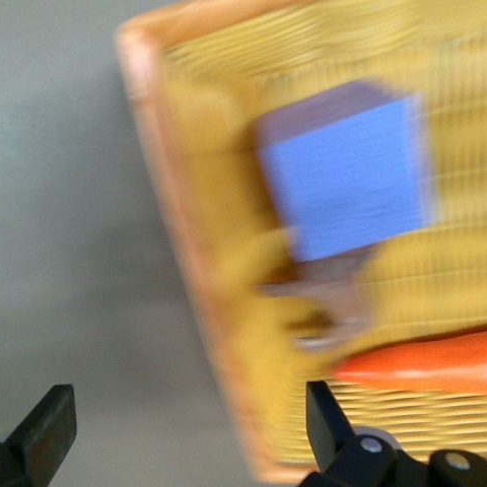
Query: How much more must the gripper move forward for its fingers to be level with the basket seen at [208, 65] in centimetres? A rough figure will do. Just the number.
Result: 3
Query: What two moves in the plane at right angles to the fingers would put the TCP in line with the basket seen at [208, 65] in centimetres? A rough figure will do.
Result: right 1, then up 14
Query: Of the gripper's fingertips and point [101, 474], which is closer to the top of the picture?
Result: the gripper's fingertips
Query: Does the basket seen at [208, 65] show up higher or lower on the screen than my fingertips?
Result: higher
